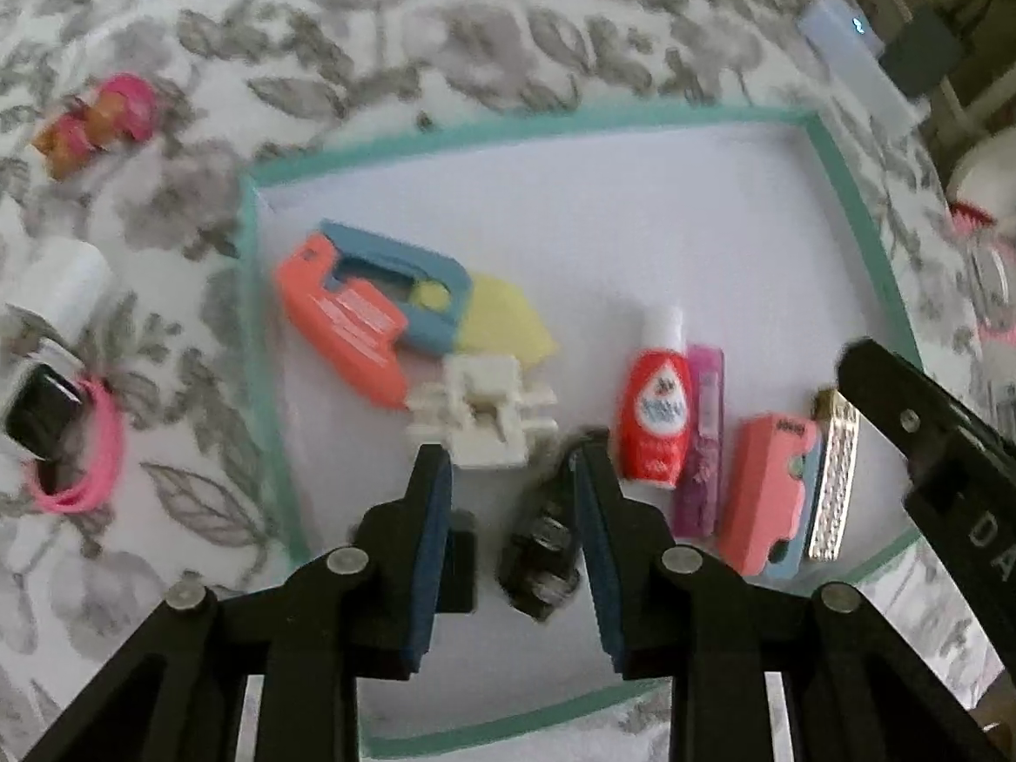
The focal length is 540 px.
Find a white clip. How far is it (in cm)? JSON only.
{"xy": [481, 414], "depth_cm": 16.6}
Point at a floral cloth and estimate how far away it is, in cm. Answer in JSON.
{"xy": [424, 14], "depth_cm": 26.3}
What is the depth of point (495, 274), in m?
0.224
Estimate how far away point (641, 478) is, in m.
0.190
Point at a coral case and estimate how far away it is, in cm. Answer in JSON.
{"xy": [768, 515], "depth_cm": 18.9}
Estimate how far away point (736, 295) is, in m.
0.237
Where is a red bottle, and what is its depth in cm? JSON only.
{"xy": [655, 410], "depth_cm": 19.6}
